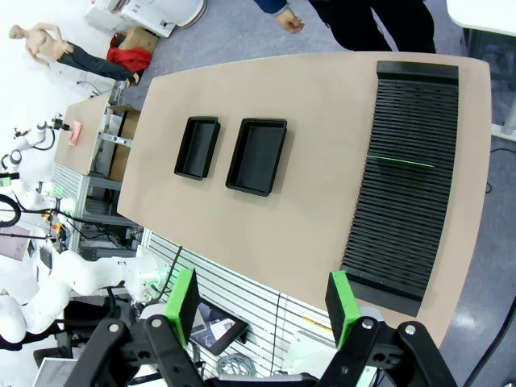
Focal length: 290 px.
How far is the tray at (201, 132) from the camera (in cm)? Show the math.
Physical size ≈ 19.1 cm
Opposite edges: (189, 178), (205, 117)
Size in the image = √((205 − 189)² + (178 − 117)²) = 63 px
Depth = focal length × physical size / size in the image = 290 × 19.1 / 63 = 87.9 cm
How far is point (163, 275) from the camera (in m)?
1.091
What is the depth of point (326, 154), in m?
0.623
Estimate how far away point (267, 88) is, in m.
0.743
